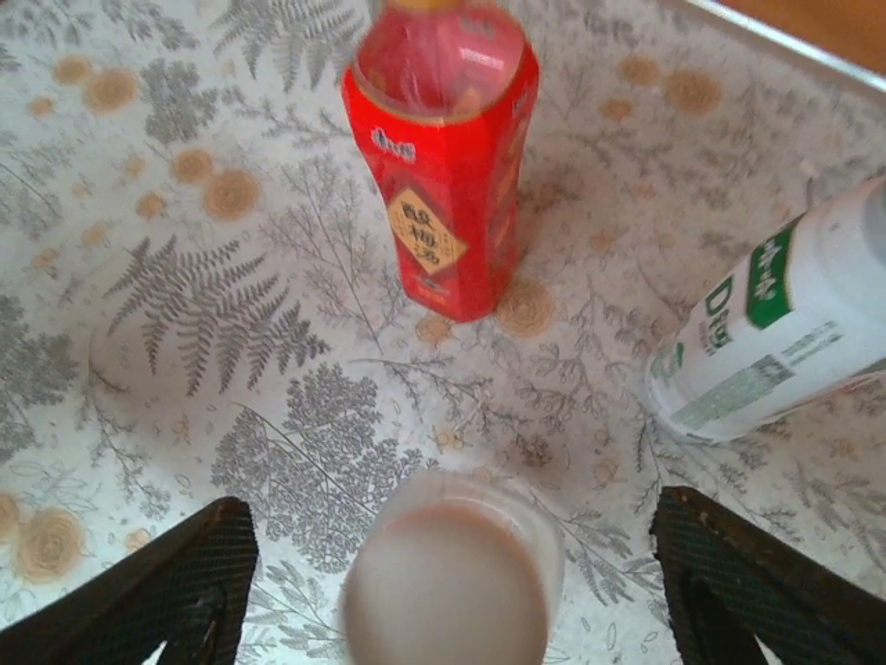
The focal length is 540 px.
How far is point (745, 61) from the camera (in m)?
0.38
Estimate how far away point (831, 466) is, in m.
0.29
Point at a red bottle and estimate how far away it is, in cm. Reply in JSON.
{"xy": [443, 182], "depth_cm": 19.1}
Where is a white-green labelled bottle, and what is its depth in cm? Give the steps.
Position in the image: (769, 334)
Edges: (751, 252), (816, 396)
Apparent size = sqrt((816 - 751)^2 + (396 - 252)^2) = 158 px
Real size ≈ 5.7 cm
Distance = focal length * real size / apparent size = 540 * 5.7 / 158 = 19.5 cm
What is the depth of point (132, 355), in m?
0.34
